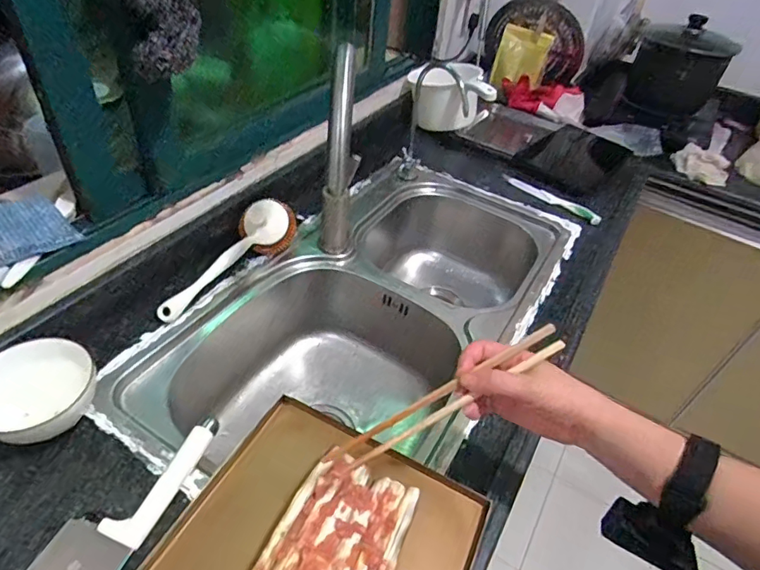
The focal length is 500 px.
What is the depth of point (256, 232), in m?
0.69
